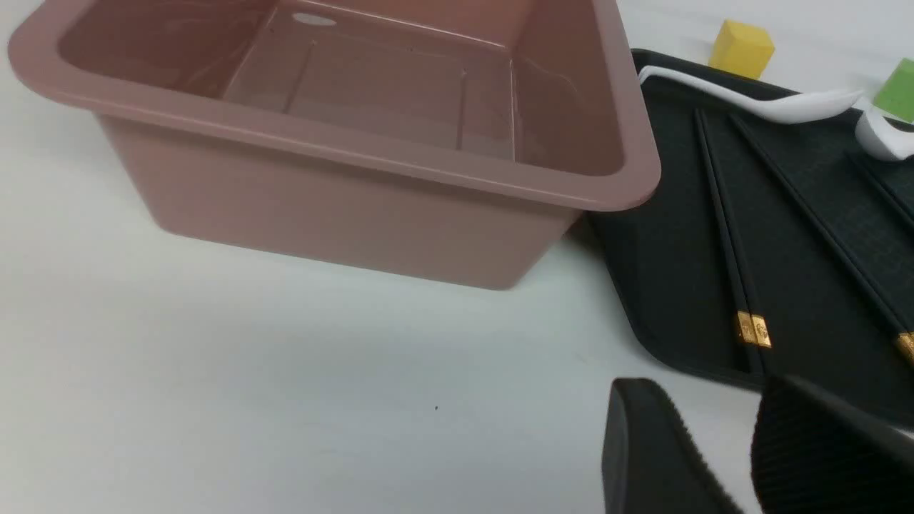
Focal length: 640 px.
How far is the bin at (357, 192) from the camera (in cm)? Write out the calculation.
Real size ≈ 19.7 cm
Edge pixels: (111, 144), (655, 144)
Apparent size = 655 - 111 = 544 px
Depth = focal length * real size / apparent size = 640 * 19.7 / 544 = 23.2 cm
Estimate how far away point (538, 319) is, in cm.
29.3
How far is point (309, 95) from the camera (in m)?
0.372
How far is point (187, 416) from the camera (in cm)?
22.3
